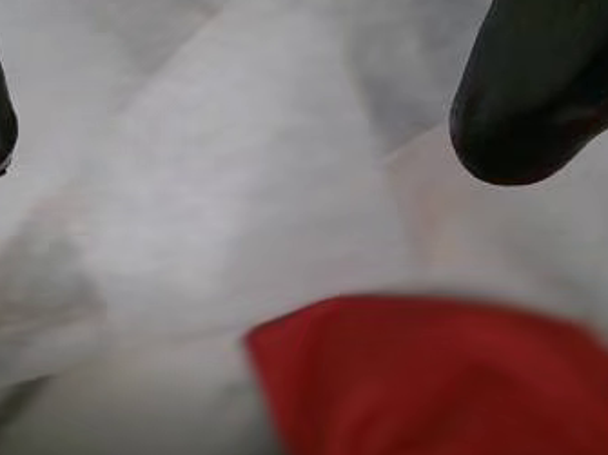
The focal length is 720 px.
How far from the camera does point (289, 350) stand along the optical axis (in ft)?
2.25

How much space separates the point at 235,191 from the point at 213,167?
0.100ft

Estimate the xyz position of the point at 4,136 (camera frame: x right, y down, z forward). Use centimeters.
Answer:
(-4.1, -1.2, 9.3)

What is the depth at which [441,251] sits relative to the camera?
2.404 ft

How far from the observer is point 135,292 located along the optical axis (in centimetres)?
67.8

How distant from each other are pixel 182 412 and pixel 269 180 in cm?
26.7

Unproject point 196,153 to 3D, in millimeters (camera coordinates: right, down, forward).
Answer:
(-99, -67, 647)

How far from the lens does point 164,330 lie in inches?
27.53

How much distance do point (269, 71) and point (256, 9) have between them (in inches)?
2.17

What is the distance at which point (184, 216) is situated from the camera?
662mm

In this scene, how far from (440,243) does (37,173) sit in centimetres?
39.4

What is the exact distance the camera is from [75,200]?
0.64m

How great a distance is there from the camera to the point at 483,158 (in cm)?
9.9

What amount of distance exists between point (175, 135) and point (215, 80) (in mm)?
61

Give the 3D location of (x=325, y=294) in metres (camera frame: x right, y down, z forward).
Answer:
(0.019, 0.066, 0.715)

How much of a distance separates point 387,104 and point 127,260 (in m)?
0.28

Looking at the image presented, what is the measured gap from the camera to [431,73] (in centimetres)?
67.1

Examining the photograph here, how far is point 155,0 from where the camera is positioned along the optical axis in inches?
23.82
